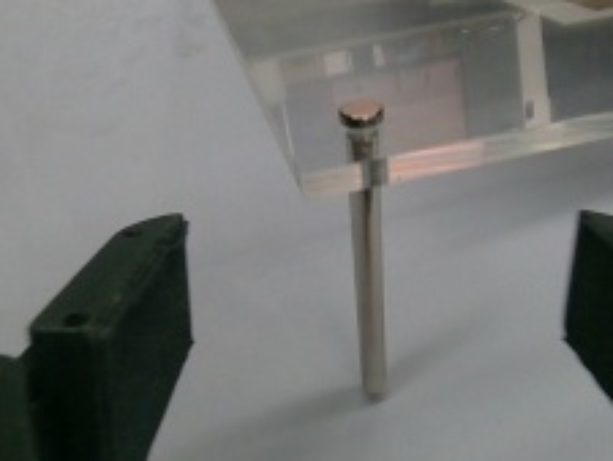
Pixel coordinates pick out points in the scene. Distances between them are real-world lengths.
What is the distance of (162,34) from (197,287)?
0.455 feet

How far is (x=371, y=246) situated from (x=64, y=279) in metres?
0.09

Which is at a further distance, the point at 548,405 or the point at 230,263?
the point at 230,263

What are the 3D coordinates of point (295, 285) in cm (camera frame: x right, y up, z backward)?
(-0.3, -1.5, -16.7)

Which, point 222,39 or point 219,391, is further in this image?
point 222,39

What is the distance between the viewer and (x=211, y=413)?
0.14 metres

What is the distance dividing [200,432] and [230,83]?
140mm

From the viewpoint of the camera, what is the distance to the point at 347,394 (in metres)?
0.14

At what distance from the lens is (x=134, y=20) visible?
0.26m

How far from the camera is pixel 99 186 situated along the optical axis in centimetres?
19.4

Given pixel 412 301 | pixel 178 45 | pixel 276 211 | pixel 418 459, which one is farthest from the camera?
pixel 178 45

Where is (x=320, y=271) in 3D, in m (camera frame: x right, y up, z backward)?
(0.004, -0.012, -0.170)

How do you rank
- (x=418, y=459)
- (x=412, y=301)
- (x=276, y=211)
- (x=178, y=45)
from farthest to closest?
1. (x=178, y=45)
2. (x=276, y=211)
3. (x=412, y=301)
4. (x=418, y=459)

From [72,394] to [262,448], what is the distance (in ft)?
0.25

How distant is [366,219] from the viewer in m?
0.13

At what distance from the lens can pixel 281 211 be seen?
0.609 ft

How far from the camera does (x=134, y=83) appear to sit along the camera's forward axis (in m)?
0.23

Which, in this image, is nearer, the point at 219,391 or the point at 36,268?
the point at 219,391

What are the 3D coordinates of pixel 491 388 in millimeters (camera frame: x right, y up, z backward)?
(46, -39, -145)

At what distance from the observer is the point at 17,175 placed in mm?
198

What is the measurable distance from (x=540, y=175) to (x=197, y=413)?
131 millimetres

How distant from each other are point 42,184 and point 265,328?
0.309ft

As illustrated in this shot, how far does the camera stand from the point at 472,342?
154 millimetres
